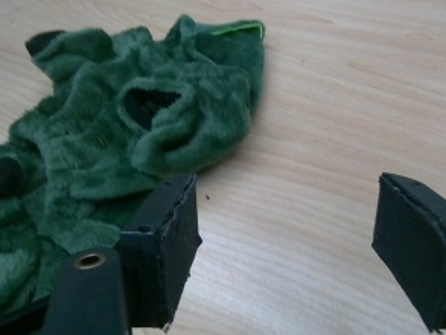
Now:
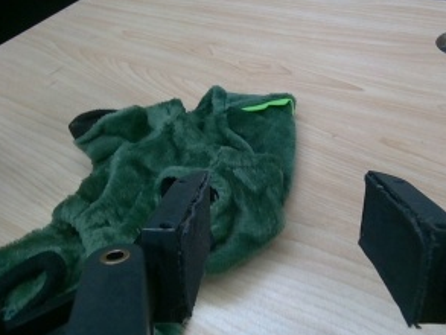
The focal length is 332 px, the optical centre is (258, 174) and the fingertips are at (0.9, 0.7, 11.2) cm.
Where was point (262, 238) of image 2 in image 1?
[227, 139]
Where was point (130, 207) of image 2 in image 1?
[92, 120]
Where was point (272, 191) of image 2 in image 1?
[237, 95]
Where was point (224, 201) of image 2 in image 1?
[187, 100]
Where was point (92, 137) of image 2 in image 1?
[51, 55]
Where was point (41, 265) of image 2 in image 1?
out of view
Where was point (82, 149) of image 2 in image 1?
[41, 68]
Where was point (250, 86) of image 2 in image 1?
[220, 20]
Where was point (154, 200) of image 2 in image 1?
[117, 112]
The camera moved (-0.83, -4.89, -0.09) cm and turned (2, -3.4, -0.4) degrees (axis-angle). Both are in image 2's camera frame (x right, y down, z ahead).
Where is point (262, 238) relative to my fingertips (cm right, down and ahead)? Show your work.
Match in image 1: (227, 139)
Lens distortion: small
With the camera's turn undone = (227, 139) rotated by (-2, 3.4, 0.4) degrees = (247, 151)
Disparity in y = 151 - 238 = -87 px
Pixels from centre = 151 - 174 = -23 px
Depth = (focal length × move down - pixels from centre × move ahead) / disparity = (332 × (-4.89) - (-23) × (-0.09)) / (-87) = (-1623.48 - 2.07) / (-87) = -1625.55 / (-87) = 18.7 cm
Right of the camera = (x - centre x) × depth / focal length = (262 - 258) × 18.7 / 332 = 0.2 cm
Down from the camera = (y - centre y) × depth / focal length = (238 - 174) × 18.7 / 332 = 3.6 cm
From the fingertips = (right, down, depth) - fingertips = (0.2, 3.6, 18.7) - (0.9, 0.7, 11.2) = (-0.7, 2.9, 7.5) cm
Between the fingers? no
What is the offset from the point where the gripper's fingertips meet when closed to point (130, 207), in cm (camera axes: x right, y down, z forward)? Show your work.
Match in image 1: (92, 120)
Lens distortion: small
With the camera's turn undone = (92, 120) rotated by (-2, 3.4, 0.4) degrees = (117, 132)
Disparity in y = 132 - 207 = -75 px
Pixels from centre = 132 - 174 = -42 px
Depth = (focal length × move down - pixels from centre × move ahead) / disparity = (332 × (-4.89) - (-42) × (-0.09)) / (-75) = (-1623.48 - 3.78) / (-75) = -1627.26 / (-75) = 21.7 cm
Right of the camera = (x - centre x) × depth / focal length = (130 - 258) × 21.7 / 332 = -8.4 cm
Down from the camera = (y - centre y) × depth / focal length = (207 - 174) × 21.7 / 332 = 2.2 cm
From the fingertips = (right, down, depth) - fingertips = (-8.4, 2.2, 21.7) - (0.9, 0.7, 11.2) = (-9.3, 1.5, 10.5) cm
Between the fingers? no
